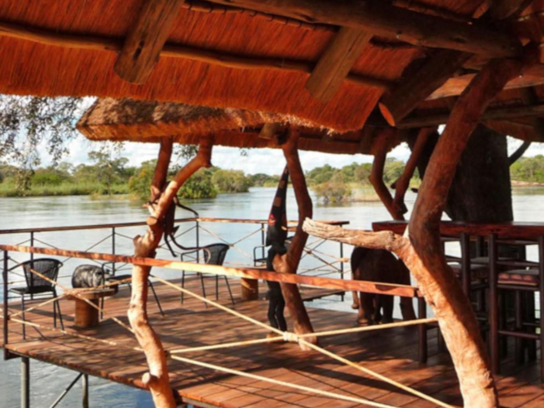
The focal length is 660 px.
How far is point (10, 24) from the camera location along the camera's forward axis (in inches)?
103

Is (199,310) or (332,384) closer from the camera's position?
(332,384)

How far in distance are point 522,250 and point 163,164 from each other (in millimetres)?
3219

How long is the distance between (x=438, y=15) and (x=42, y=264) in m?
4.87

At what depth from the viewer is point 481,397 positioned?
112 inches

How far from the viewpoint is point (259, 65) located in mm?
3358

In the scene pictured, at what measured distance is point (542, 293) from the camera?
13.3 ft

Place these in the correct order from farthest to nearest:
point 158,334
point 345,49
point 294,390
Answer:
point 158,334, point 294,390, point 345,49

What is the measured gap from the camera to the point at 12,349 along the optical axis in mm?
5662

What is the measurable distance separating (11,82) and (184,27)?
80 cm

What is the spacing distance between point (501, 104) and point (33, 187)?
27.5 ft

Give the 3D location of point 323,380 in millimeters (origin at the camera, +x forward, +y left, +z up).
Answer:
(4543, -349, -1206)

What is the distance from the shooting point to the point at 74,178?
15.5m

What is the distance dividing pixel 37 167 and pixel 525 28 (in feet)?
31.0

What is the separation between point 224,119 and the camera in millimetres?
5226

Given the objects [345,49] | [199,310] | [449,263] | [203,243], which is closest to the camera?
[345,49]

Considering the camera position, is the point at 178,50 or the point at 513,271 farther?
the point at 513,271

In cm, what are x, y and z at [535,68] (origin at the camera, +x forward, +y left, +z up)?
(387, -152, 78)

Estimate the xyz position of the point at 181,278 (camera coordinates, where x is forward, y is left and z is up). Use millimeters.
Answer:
(10038, 1368, -1131)

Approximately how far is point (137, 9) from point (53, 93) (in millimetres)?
574

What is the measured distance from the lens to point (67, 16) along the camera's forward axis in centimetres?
273

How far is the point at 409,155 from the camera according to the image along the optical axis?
775 cm

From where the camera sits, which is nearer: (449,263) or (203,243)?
(449,263)
